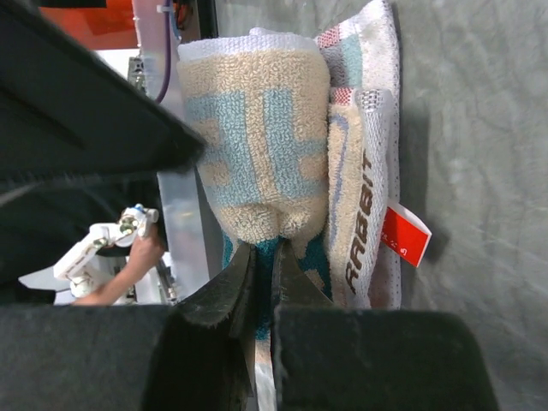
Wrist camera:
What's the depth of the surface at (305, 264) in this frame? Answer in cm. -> 13.9 cm
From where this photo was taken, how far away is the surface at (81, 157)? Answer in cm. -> 9.9 cm
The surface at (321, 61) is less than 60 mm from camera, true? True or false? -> false
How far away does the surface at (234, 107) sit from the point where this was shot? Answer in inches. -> 4.4 in
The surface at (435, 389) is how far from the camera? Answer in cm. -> 2.9 cm
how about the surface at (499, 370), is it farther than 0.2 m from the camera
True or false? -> false
